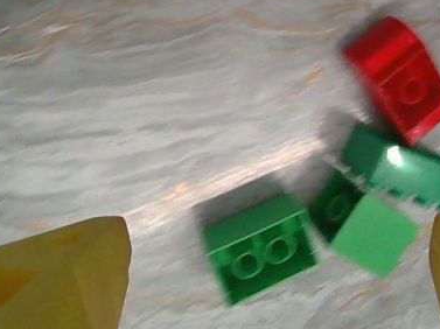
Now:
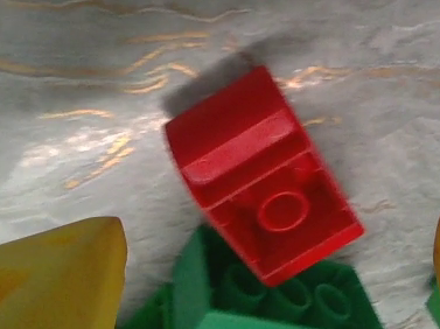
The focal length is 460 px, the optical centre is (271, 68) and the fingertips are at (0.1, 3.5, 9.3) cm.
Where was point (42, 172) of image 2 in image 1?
[276, 88]
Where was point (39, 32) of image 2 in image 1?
[280, 5]
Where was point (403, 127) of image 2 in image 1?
out of view
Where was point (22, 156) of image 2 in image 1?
[267, 79]
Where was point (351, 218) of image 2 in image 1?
out of view
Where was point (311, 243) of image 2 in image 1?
[429, 110]
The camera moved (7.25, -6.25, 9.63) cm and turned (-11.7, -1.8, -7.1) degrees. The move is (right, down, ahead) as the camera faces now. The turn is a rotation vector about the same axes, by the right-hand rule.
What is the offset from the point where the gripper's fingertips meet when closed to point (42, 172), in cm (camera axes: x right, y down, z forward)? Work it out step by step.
Match in image 1: (276, 88)
Lens distortion: small
Without the rotation = (276, 88) rotated by (11.7, 1.8, 7.1) degrees = (294, -5)
Shift in x = 294 - 42 = 252 px
Pixels from centre = 294 - 271 = 23 px
Depth = (focal length * move right - pixels from centre * move ahead) / shift = (460 * 7.25 - 23 * 9.63) / 252 = (3335 - 221.49) / 252 = 3113.51 / 252 = 12.4 cm
Right of the camera = (x - centre x) * depth / focal length = (42 - 271) * 12.4 / 460 = -6.2 cm
Down from the camera = (y - centre y) * depth / focal length = (172 - 68) * 12.4 / 460 = 2.8 cm
From the fingertips = (right, down, depth) - fingertips = (-6.2, 2.8, 12.4) - (0.1, 3.5, 9.3) = (-6.3, -0.7, 3.1) cm
Is that point where the fingertips would close? no
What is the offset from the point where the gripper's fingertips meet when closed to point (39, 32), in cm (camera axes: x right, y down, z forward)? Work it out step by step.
Match in image 1: (280, 5)
Lens distortion: small
Without the rotation = (280, 5) rotated by (11.7, 1.8, 7.1) degrees = (309, -92)
Shift in x = 309 - 39 = 270 px
Pixels from centre = 309 - 271 = 38 px
Depth = (focal length * move right - pixels from centre * move ahead) / shift = (460 * 7.25 - 38 * 9.63) / 270 = (3335 - 365.94) / 270 = 2969.06 / 270 = 11.0 cm
Right of the camera = (x - centre x) * depth / focal length = (39 - 271) * 11.0 / 460 = -5.5 cm
Down from the camera = (y - centre y) * depth / focal length = (32 - 68) * 11.0 / 460 = -0.9 cm
From the fingertips = (right, down, depth) - fingertips = (-5.5, -0.9, 11.0) - (0.1, 3.5, 9.3) = (-5.6, -4.4, 1.7) cm
Is that point where the fingertips would close? no
